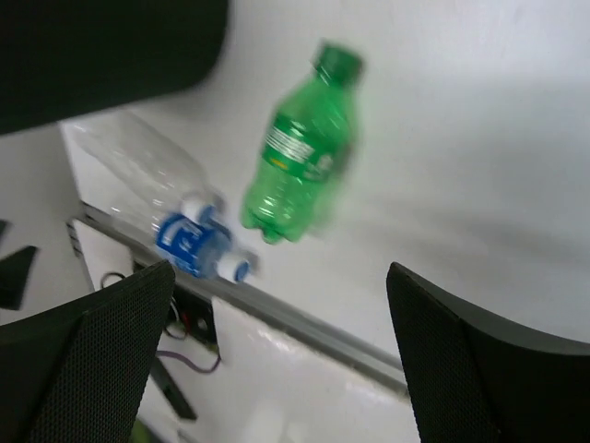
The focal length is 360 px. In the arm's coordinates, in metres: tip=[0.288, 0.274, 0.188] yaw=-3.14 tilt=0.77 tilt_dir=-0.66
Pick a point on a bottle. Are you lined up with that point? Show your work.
Bottle: pixel (312, 131)
Where the gripper would land, going straight down: (425, 171)
Offset right in the image: about -0.074 m
Offset up in the image: about 0.027 m
Image right, in the arm's axes = (cos(yaw), sin(yaw)) = (cos(-3.14), sin(-3.14)) = (-1.000, -0.002)
Image up, in the arm's axes = (-sin(yaw), cos(yaw)) = (0.002, -1.000)
Move = offset right * image right + offset up * image up = -0.074 * (-1.000, -0.002) + 0.027 * (0.002, -1.000) = (0.074, -0.027) m
Target = tip + move = (0.288, 0.274) + (0.074, -0.027) = (0.362, 0.247) m
Distance to move = sqrt(0.074^2 + (-0.027)^2) = 0.079 m
Lined up (within 0.02 m)? 0.079 >= 0.02, so no
